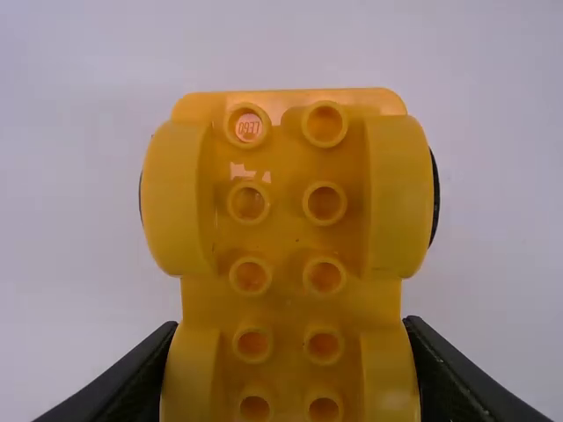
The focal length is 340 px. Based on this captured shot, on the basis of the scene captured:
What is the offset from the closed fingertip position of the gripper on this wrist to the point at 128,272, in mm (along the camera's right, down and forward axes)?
(-90, -2, 96)

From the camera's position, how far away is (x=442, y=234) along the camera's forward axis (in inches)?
6.60

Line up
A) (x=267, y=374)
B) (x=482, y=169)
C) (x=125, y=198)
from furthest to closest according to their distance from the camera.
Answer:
(x=125, y=198) > (x=482, y=169) > (x=267, y=374)

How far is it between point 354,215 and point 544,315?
151mm

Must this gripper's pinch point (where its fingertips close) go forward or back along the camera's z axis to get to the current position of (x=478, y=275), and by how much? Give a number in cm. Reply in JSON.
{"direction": "forward", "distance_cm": 7.3}

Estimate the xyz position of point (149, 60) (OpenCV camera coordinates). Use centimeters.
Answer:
(-7.1, -7.9, 17.4)

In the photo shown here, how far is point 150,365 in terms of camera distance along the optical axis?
0.243 ft

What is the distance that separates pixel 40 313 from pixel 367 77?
22.6cm

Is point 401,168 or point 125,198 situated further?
point 125,198

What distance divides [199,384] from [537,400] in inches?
7.23

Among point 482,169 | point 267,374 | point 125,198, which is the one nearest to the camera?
point 267,374

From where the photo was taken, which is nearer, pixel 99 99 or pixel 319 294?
pixel 319 294

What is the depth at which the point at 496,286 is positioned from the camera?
0.550ft

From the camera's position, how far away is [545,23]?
0.494 feet

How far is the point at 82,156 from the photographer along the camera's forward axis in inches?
7.30

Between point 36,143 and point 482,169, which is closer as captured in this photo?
point 482,169

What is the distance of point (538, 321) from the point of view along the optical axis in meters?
0.167

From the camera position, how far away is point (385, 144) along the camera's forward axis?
0.069 meters

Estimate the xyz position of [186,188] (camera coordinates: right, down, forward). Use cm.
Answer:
(-2.1, -0.5, 6.9)

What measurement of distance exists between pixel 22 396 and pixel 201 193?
0.232 metres

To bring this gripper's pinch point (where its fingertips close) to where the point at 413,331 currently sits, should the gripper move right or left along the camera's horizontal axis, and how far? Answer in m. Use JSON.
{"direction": "right", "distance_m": 0.030}

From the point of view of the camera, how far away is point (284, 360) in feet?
0.272

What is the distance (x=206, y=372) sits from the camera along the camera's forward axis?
76mm

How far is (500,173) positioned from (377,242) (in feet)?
0.409

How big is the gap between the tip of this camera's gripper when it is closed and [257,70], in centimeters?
12.9

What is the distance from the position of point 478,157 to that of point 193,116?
138 mm

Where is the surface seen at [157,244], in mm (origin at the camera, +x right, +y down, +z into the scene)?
(-28, 6, 72)
